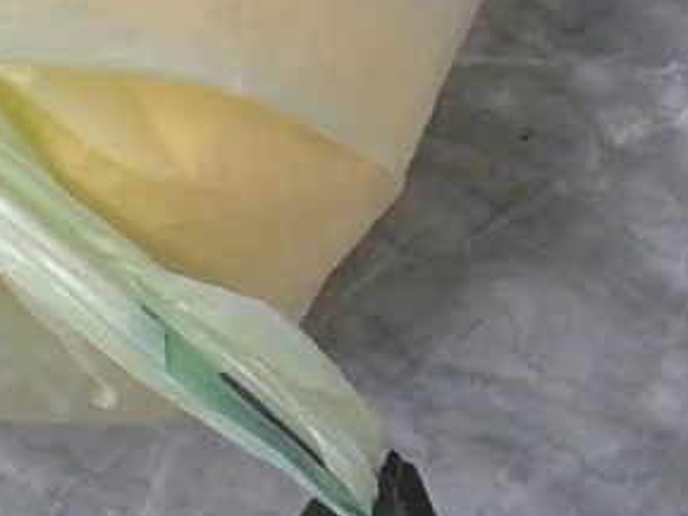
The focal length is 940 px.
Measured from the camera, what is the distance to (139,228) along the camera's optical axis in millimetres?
135

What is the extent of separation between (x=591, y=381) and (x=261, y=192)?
0.095m

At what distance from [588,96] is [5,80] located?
121mm

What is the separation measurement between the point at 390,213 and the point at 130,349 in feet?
0.347

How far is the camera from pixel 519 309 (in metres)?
0.208

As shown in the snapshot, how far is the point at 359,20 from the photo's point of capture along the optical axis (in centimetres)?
15.7

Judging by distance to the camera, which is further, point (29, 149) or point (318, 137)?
point (318, 137)

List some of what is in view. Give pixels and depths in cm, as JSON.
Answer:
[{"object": "bag", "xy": [84, 15], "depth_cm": 12.9}]

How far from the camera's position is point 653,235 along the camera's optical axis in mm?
198

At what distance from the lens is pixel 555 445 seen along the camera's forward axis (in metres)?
0.206

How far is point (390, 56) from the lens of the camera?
16.3 centimetres

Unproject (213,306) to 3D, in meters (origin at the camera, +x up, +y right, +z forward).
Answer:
(-0.006, -0.017, 0.122)

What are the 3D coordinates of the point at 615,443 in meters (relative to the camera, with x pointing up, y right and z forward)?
(-0.041, 0.060, 0.202)

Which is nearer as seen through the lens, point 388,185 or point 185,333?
point 185,333

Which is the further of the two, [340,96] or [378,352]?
[378,352]

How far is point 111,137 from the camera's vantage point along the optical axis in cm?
13.2

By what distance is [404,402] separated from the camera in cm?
21.7

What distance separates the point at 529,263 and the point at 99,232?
0.360 feet
